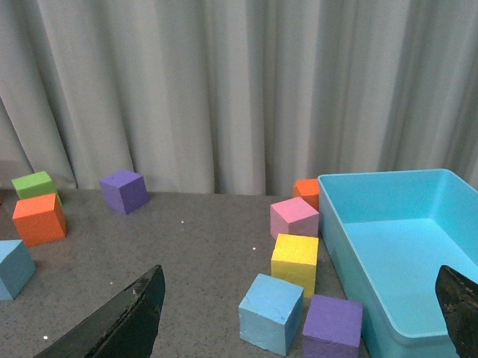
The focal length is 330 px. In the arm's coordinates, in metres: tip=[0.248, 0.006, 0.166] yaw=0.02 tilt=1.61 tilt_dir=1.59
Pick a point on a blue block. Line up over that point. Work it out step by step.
Blue block: at (270, 310)
Spot straight below the gripper: below the image
Error right in the image ~ -0.009 m
Error up in the image ~ 0.192 m
Image right, in the arm's axes = (cos(yaw), sin(yaw)) = (cos(0.02), sin(0.02)) = (1.000, 0.020)
Image up, in the arm's axes = (-sin(yaw), cos(yaw)) = (-0.020, 1.000)
Move = error right * image right + error up * image up = -0.009 * (1.000, 0.020) + 0.192 * (-0.020, 1.000) = (-0.013, 0.192) m
Goal = tip + move = (0.248, 0.006) + (-0.013, 0.192) = (0.235, 0.198) m
Length of the move = sqrt((-0.013)**2 + 0.192**2) = 0.192 m
Lined up to begin with (within 0.02 m)? 0.192 >= 0.02, so no
